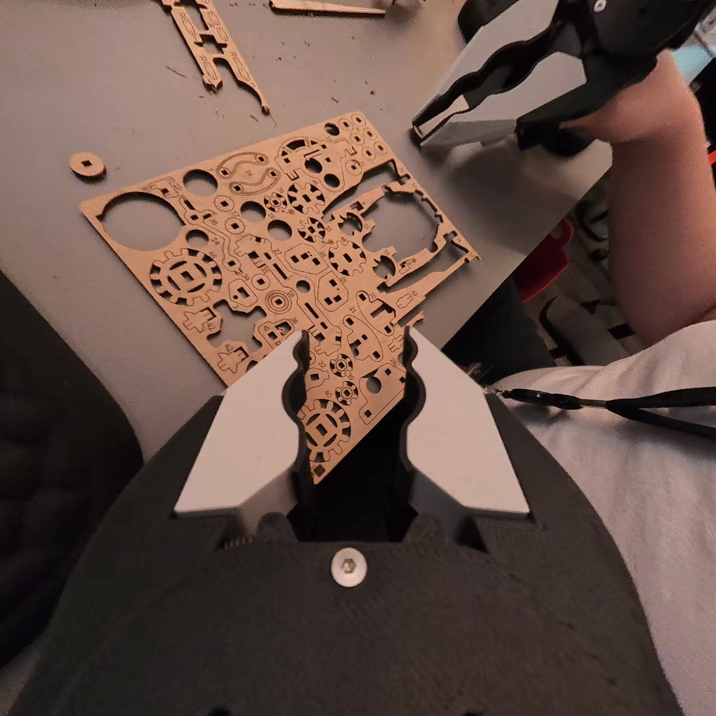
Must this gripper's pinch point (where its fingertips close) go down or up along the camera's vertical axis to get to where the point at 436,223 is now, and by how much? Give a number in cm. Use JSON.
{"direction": "up", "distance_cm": 8.2}

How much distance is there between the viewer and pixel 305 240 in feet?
0.557

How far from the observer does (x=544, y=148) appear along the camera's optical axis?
0.297 m

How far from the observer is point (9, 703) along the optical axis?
94mm

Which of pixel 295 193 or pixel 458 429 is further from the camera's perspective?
pixel 295 193

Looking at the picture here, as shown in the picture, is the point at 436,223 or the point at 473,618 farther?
the point at 436,223

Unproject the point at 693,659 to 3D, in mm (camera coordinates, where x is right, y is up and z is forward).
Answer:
(140, -125, 125)

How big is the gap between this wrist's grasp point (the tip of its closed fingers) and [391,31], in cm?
28.2

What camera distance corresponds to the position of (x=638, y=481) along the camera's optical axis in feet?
0.566

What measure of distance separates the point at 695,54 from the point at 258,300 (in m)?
1.226

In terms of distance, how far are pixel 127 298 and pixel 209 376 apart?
0.049m

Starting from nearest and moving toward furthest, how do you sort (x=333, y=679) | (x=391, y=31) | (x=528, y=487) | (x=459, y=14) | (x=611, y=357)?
(x=333, y=679)
(x=528, y=487)
(x=391, y=31)
(x=459, y=14)
(x=611, y=357)

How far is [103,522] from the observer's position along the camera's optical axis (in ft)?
0.200

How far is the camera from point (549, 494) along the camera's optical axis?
0.065 metres

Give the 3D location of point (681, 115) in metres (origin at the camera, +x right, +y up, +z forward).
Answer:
(0.238, 0.179, 0.221)

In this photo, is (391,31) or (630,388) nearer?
(630,388)

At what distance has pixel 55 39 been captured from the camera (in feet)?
0.492

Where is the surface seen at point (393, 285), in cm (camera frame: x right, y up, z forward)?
(2.3, 4.6, 19.0)

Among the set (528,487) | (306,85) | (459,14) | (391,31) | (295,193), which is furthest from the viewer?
(459,14)

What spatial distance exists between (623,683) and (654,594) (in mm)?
159

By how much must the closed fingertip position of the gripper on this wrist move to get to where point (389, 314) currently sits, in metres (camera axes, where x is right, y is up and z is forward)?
(0.019, 0.011, 0.026)

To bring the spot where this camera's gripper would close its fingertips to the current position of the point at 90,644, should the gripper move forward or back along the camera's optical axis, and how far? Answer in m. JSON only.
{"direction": "back", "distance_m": 0.107}

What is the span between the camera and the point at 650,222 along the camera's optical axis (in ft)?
0.883

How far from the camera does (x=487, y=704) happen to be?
0.037m

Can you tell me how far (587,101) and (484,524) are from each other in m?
0.259

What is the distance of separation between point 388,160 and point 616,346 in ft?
1.473

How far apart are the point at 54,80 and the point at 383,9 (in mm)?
262
